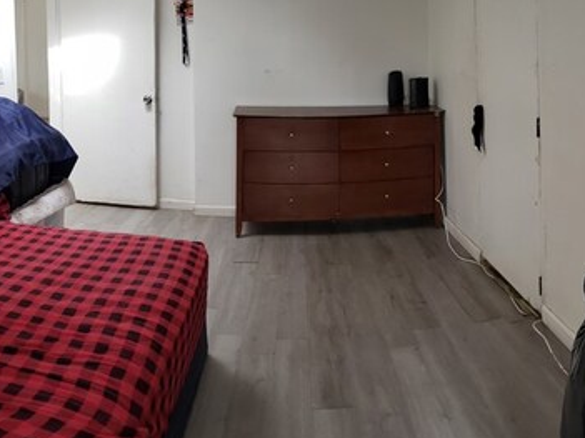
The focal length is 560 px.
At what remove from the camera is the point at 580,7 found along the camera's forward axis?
7.29 feet

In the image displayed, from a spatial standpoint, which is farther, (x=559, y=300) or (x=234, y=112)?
(x=234, y=112)

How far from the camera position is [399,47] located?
14.8 feet

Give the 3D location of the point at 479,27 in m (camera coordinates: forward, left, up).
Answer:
(3.39, -1.14, 1.17)

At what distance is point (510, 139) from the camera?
3049 mm

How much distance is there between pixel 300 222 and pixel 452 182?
1196 millimetres

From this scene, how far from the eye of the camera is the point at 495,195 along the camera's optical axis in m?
3.33

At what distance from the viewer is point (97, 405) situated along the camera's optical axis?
1.34m

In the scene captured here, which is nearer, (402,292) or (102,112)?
(402,292)

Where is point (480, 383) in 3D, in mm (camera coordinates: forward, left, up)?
(2298, -746, -650)

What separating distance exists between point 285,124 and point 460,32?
4.40ft

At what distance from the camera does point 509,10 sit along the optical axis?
2913 millimetres

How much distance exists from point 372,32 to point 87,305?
11.4ft

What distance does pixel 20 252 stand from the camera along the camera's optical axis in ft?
7.48

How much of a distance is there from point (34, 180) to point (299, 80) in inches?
88.1

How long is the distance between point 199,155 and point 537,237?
107 inches

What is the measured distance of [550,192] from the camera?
262 centimetres

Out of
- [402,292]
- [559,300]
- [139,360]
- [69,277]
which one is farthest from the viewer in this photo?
[402,292]

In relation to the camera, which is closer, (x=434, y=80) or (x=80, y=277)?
(x=80, y=277)

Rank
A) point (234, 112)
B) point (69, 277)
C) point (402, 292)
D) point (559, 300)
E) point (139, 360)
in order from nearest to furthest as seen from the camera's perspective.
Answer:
point (139, 360), point (69, 277), point (559, 300), point (402, 292), point (234, 112)

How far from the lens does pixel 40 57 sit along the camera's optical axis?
21.2ft

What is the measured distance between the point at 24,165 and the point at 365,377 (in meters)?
2.07

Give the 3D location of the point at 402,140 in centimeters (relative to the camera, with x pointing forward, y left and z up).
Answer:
(415, -81, 59)
